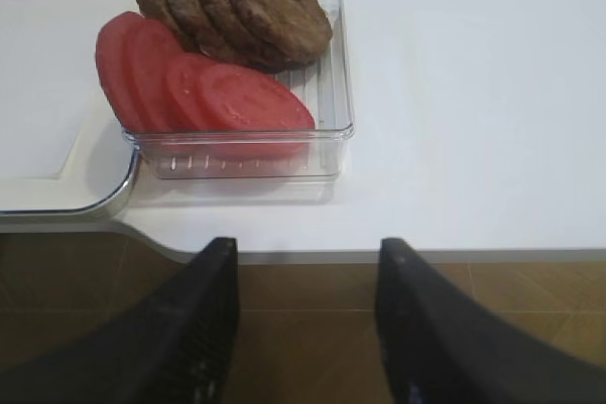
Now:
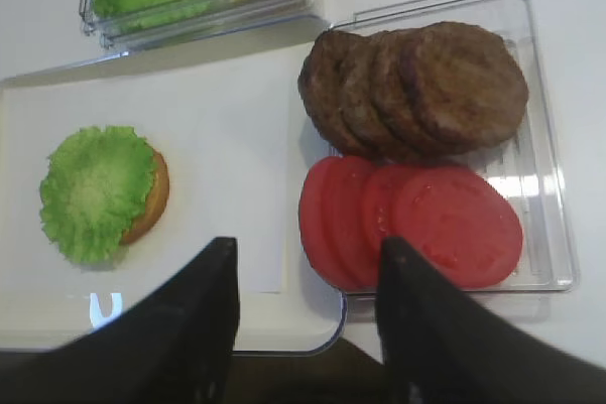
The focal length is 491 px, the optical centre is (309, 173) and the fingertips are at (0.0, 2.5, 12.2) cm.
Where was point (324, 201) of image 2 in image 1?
[126, 39]
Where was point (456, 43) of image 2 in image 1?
out of view
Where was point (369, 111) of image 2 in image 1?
out of view
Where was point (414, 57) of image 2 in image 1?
out of view
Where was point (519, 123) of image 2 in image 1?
[322, 54]
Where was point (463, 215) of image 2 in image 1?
[265, 102]
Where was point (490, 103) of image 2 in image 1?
[300, 25]
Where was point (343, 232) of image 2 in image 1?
[143, 71]
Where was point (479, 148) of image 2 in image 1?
[286, 65]
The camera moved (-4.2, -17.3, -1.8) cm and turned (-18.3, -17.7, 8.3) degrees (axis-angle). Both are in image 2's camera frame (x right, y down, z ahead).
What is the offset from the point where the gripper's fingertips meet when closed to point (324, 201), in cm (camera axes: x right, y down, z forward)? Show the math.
Match in image 1: (126, 39)
Lens distortion: small
With the camera's turn undone = (126, 39) rotated by (18.3, 17.7, -8.3) degrees = (243, -114)
Disparity in y = -114 - 201 = -315 px
Pixels from centre = -114 - 173 = -287 px
Depth = (focal length × move down - pixels from centre × move ahead) / disparity = (491 × (-17.3) - (-287) × (-1.8)) / (-315) = (-8494.3 - 516.6) / (-315) = -9010.9 / (-315) = 28.6 cm
Right of the camera = (x - centre x) × depth / focal length = (324 - 309) × 28.6 / 491 = 0.9 cm
Down from the camera = (y - centre y) × depth / focal length = (201 - 173) × 28.6 / 491 = 1.6 cm
Offset = (right, down, depth) - fingertips = (0.9, 1.6, 28.6) - (0.0, 2.5, 12.2) = (0.9, -0.9, 16.4) cm
Would the fingertips close on that exact spot? no
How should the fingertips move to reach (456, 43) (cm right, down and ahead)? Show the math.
Match in image 1: out of view, so can't triangulate
Depth by eye ≈ 31.7 cm
Right of the camera = (x - centre x) × depth / focal length = (456 - 309) × 31.7 / 491 = 9.5 cm
Down from the camera = (y - centre y) × depth / focal length = (43 - 173) × 31.7 / 491 = -8.4 cm
Offset = (right, down, depth) - fingertips = (9.5, -8.4, 31.7) - (0.0, 2.5, 12.2) = (9.5, -10.9, 19.5) cm
Would the fingertips close on that exact spot? no
